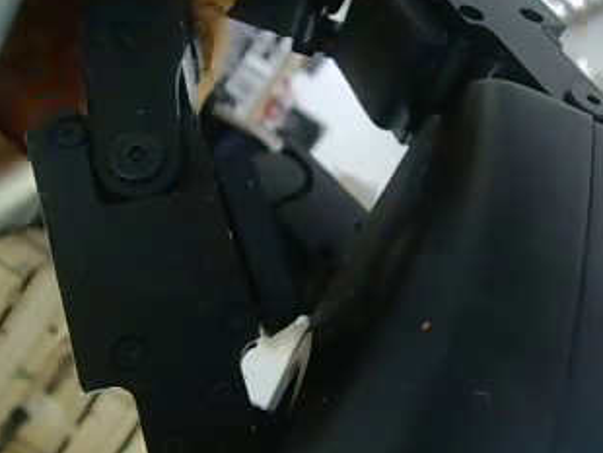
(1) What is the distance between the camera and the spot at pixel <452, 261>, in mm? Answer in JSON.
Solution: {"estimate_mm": 61}
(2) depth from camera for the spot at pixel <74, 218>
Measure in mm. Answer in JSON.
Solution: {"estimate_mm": 74}
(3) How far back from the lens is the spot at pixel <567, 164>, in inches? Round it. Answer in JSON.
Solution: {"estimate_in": 3}
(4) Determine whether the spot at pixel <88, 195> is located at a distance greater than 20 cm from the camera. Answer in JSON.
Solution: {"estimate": false}
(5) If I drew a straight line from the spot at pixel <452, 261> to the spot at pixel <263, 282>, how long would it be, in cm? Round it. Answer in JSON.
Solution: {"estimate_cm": 3}
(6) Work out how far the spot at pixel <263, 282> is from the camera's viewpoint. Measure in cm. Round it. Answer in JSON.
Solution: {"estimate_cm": 8}
